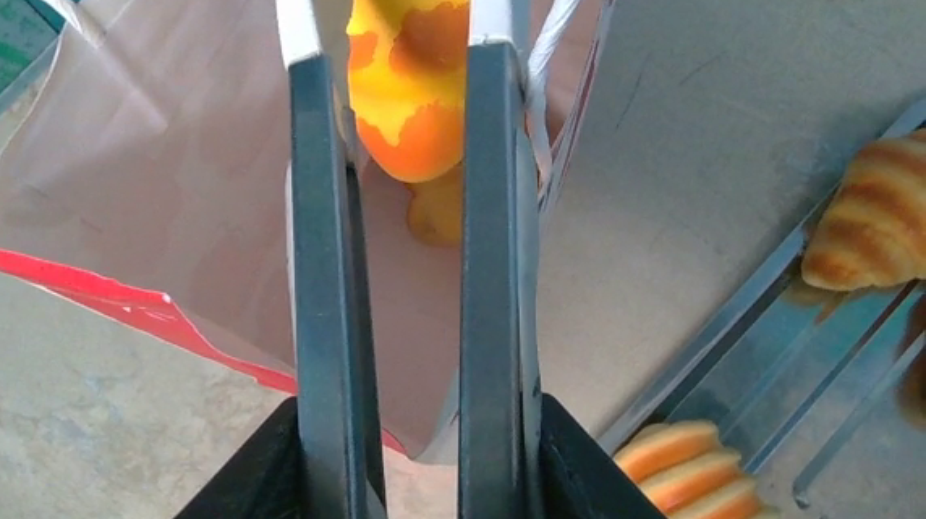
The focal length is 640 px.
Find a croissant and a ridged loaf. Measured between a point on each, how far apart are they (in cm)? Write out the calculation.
Croissant: pixel (870, 232), depth ~ 33.4 cm
Ridged loaf: pixel (716, 498), depth ~ 29.0 cm
Offset across the image ~ 16.0 cm
Depth offset = 33.4 - 29.0 = 4.4 cm
Distance = sqrt(offset across the image**2 + depth offset**2) = sqrt(16.0**2 + 4.4**2) = 16.6 cm
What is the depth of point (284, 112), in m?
0.228
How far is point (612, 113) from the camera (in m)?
0.418
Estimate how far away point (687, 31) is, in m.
0.434
